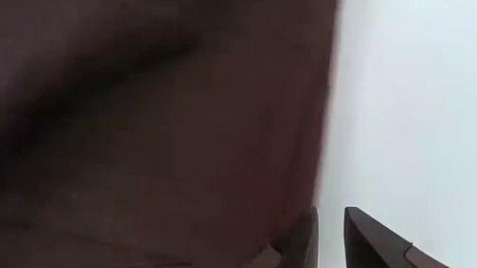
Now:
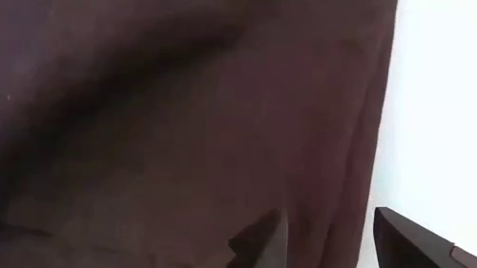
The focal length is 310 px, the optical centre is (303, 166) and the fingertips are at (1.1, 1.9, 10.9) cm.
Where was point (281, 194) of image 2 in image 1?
[241, 189]
